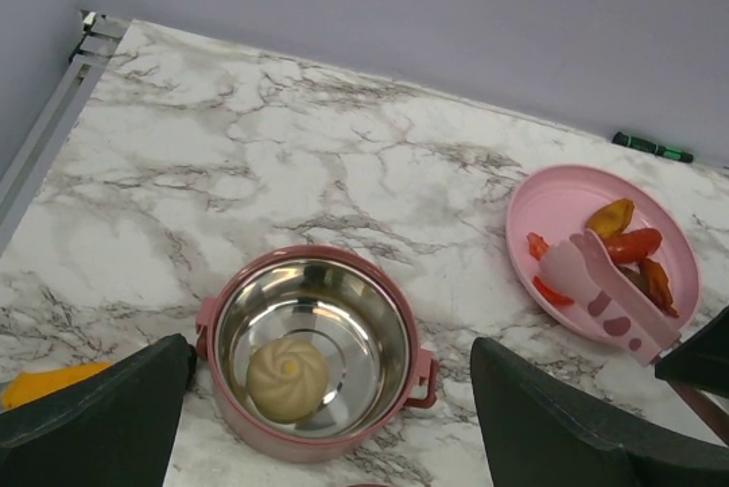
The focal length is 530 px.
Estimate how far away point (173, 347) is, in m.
0.140
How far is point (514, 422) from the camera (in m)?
0.112
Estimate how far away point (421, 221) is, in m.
0.504
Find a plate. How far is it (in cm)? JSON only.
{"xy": [553, 205], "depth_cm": 54.0}
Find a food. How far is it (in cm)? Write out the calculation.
Position in the image: (289, 371)
Edges: (276, 421), (296, 338)
Span in the image = sqrt((296 - 276)**2 + (421 - 338)**2) = 85 px
True span ~ 5.9 cm
Depth = focal length * true span / span in the image = 530 * 5.9 / 85 = 36.8 cm
